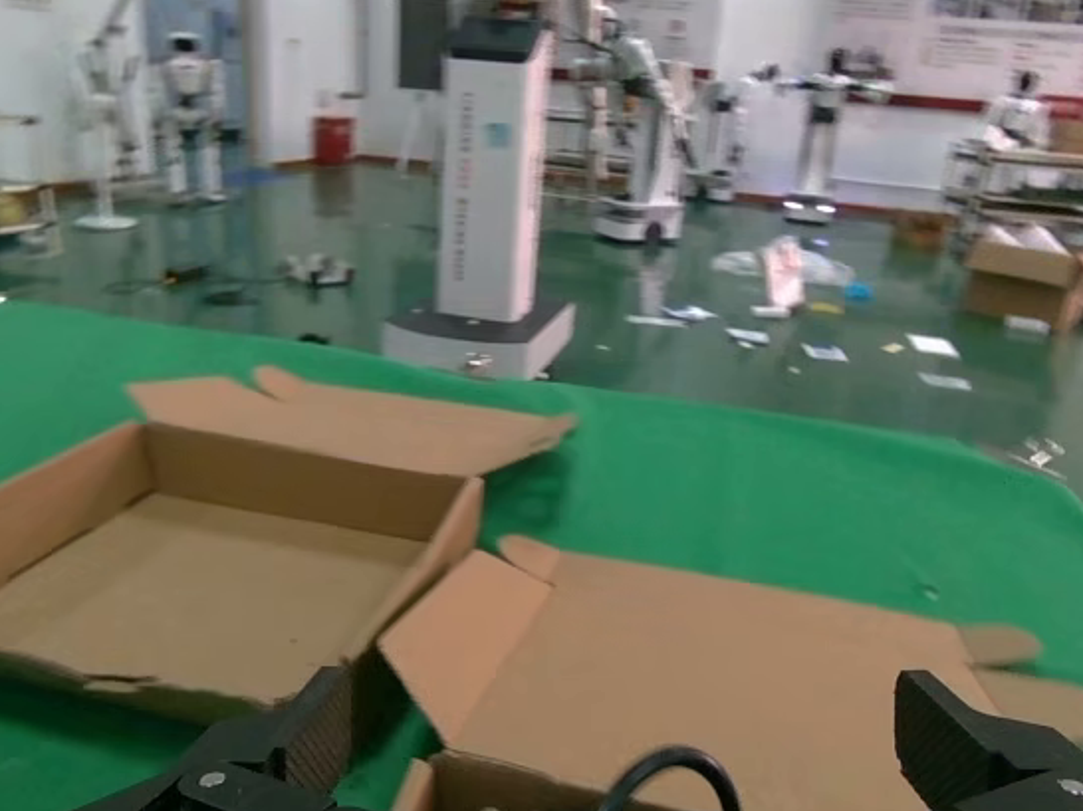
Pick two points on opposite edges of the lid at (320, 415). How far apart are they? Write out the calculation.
Actual size ≈ 31.0 cm
Edges: (132, 385), (539, 451)
Size in the image = √((539 - 132)² + (451 - 385)²) = 412 px
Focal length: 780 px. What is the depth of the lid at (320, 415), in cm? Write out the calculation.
Distance from the camera = focal length · actual size / size in the image = 780 · 31.0 / 412 = 58.7 cm
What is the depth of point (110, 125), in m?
5.211
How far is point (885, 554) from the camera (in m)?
0.539
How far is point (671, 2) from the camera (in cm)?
643.5
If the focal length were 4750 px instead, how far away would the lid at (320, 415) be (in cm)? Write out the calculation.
Distance from the camera = focal length · actual size / size in the image = 4750 · 31.0 / 412 = 357.4 cm
